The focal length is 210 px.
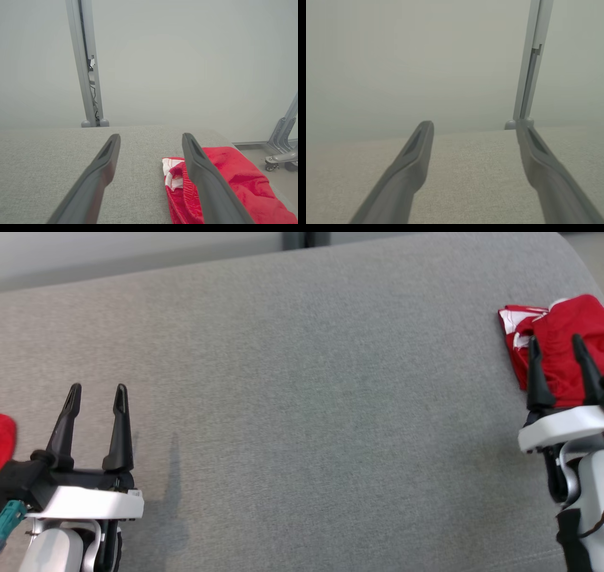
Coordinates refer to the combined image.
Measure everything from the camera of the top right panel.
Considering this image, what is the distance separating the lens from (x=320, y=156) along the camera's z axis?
344 mm

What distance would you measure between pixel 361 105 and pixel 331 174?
34.1 centimetres

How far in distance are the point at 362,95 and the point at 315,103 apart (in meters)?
0.122

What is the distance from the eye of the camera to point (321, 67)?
554mm

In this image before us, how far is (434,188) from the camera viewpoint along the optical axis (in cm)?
26.9

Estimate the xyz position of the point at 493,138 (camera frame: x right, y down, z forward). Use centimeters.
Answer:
(7.4, 5.0, 38.7)

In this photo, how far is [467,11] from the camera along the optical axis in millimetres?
553

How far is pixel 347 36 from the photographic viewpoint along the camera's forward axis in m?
0.534

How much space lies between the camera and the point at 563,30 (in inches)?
24.51

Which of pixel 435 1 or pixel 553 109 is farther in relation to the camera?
pixel 553 109

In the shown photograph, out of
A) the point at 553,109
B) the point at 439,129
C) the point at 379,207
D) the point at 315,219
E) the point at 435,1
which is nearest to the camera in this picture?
the point at 379,207

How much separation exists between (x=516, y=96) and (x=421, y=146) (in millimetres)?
650

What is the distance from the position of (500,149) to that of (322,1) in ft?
1.681

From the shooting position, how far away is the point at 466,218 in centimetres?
22.6

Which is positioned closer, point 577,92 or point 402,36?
point 402,36

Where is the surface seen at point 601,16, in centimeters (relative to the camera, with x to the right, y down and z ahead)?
(47.6, -31.1, 61.4)

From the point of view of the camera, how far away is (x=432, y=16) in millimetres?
544

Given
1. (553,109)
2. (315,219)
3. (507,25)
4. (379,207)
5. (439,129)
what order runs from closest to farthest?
1. (379,207)
2. (315,219)
3. (507,25)
4. (439,129)
5. (553,109)

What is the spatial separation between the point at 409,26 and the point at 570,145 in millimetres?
469

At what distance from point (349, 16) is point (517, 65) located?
47.4 centimetres

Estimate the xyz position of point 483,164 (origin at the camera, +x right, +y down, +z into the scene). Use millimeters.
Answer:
(42, 79, 311)

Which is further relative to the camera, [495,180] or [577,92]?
[577,92]

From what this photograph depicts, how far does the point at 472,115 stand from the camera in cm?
69.1
